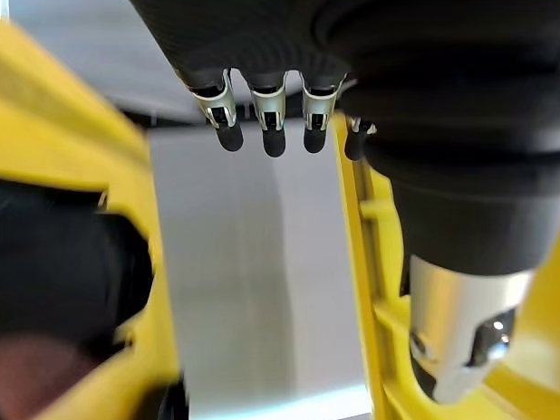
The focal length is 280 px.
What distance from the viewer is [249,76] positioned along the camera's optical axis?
0.401 ft

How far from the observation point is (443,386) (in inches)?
3.08

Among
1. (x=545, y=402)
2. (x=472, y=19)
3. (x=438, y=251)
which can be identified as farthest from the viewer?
(x=545, y=402)

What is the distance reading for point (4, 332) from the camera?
13.0 centimetres

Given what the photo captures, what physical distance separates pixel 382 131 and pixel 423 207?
0.019m

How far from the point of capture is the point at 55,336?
0.153 m

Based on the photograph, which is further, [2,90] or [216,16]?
[2,90]

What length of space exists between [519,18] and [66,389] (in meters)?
0.218

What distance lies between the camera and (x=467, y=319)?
2.58 inches

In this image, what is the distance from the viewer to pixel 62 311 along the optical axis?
0.530ft

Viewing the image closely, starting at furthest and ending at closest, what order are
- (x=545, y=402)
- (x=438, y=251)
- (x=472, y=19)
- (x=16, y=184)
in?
(x=16, y=184) → (x=545, y=402) → (x=438, y=251) → (x=472, y=19)

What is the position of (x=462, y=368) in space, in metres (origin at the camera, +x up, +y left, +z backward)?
(-0.042, -0.049, -0.073)

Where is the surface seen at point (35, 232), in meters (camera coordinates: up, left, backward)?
(-0.013, 0.139, -0.164)

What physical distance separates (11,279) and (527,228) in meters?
0.205

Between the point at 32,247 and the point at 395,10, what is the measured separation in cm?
20.0

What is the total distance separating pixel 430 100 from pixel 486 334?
5.7 centimetres

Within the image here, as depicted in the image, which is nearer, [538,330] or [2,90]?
[538,330]

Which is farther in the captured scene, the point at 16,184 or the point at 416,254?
the point at 16,184

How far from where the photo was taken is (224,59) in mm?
82

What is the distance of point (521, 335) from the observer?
11.6cm

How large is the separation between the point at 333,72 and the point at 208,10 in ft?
0.120

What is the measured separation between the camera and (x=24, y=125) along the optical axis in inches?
6.94

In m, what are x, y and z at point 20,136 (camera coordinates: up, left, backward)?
(0.043, 0.152, -0.171)
